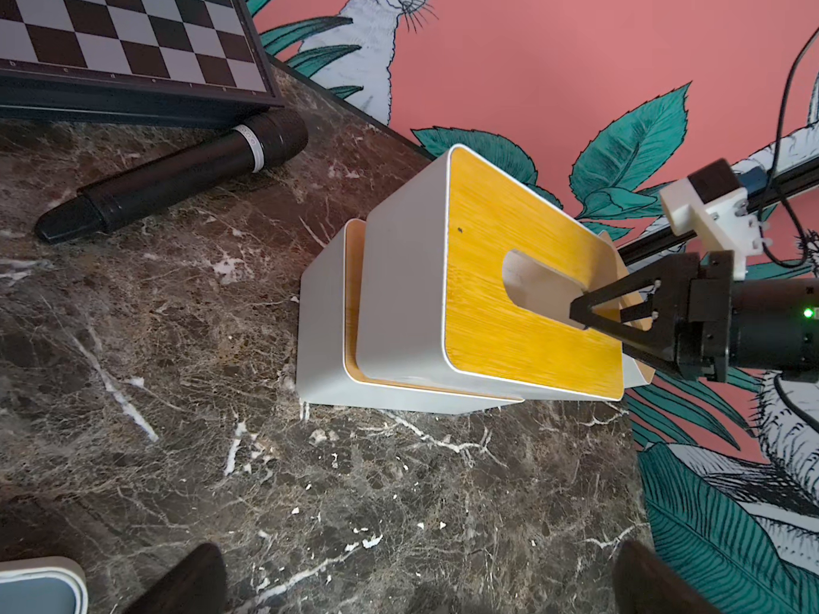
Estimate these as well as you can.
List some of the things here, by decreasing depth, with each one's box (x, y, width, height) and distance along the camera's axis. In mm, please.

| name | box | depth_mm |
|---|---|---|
| black microphone | [34, 109, 274, 135] | 364 |
| white box | [296, 219, 226, 195] | 306 |
| white box | [357, 145, 292, 255] | 226 |

